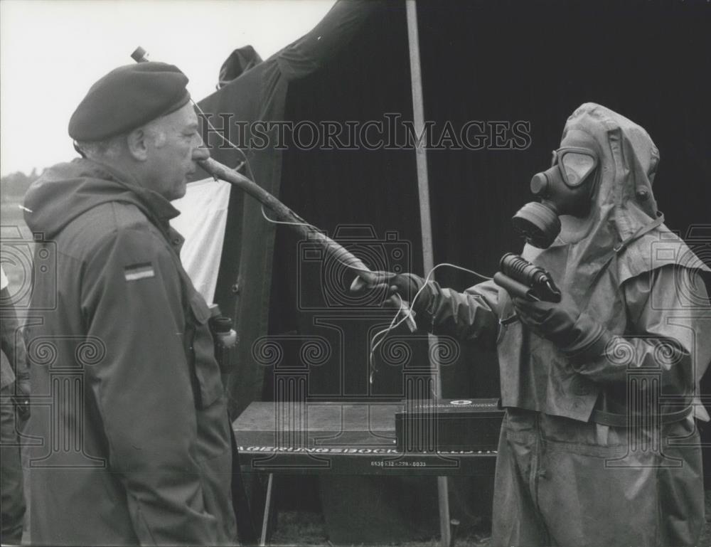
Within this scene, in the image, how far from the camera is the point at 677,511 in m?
2.50

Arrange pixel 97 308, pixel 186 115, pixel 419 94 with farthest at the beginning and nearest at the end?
pixel 419 94
pixel 186 115
pixel 97 308

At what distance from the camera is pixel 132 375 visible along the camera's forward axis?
1657mm

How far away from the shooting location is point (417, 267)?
5.06 m

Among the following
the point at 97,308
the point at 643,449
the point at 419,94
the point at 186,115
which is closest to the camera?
the point at 97,308

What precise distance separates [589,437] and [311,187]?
292 cm

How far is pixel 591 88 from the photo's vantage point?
4.64 m

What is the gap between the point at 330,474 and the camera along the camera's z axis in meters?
4.75

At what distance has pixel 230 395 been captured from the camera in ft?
14.8

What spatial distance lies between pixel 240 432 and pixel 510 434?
163cm

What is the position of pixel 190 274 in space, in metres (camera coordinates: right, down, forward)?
(-0.97, 0.00, 4.49)

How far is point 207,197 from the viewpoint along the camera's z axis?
465 cm

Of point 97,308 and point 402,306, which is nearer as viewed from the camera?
point 97,308

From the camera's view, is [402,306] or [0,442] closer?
[402,306]

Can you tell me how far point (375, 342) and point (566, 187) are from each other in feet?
8.50

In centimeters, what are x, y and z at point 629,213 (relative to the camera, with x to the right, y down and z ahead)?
(93, -20, 260)

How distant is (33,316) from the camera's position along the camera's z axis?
2.02 m

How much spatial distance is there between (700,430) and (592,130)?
9.91ft

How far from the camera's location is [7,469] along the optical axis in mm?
3832

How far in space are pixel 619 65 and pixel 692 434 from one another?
8.76 feet

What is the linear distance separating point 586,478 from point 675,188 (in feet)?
9.02

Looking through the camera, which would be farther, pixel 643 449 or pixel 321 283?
pixel 321 283

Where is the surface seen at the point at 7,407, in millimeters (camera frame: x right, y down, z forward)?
(-1740, 668, 3840)
